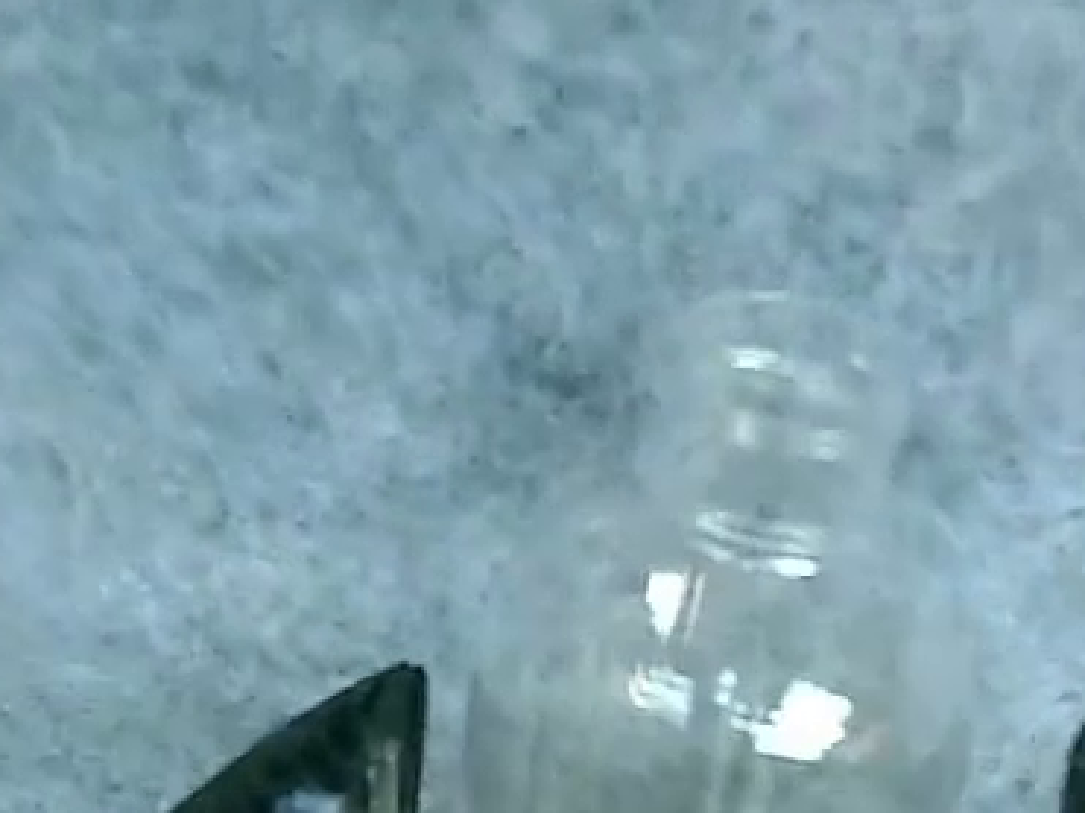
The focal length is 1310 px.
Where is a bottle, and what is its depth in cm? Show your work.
Position in the image: (717, 761)
Edges: (470, 717), (963, 752)
Size in pixels = sqrt((963 - 470)^2 + (752 - 717)^2) = 494 px
Physical size: about 4.9 cm
Distance = focal length * physical size / size in pixels = 1310 * 4.9 / 494 = 13.0 cm
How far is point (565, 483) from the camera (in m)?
0.124
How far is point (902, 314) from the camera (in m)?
0.113
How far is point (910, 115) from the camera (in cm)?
10.5
